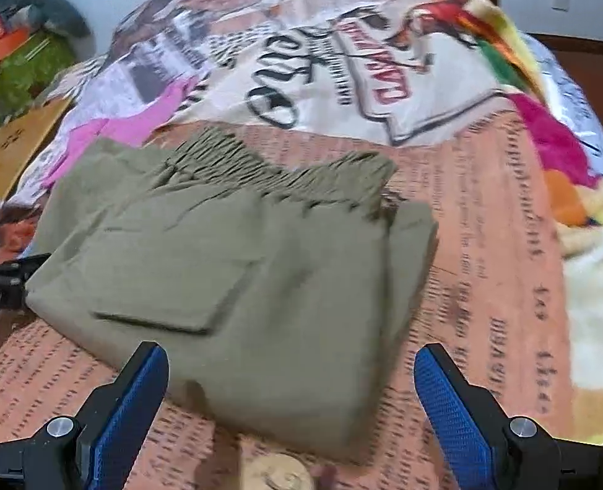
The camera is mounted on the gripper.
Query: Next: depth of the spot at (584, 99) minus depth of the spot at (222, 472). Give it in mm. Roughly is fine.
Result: Roughly 206 mm.
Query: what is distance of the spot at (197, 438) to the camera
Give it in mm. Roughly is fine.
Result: Roughly 139 mm.
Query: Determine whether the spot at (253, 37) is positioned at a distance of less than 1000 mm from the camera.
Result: Yes.
